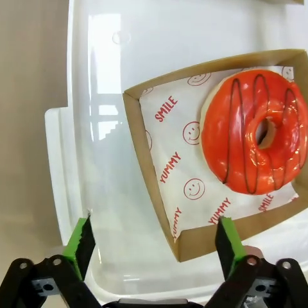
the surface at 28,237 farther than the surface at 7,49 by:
37 mm
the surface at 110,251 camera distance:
185 mm
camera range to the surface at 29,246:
184 mm
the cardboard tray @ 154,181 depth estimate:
171 mm
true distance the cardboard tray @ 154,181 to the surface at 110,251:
75 mm
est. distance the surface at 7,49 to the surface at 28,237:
165 mm
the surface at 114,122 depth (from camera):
164 mm
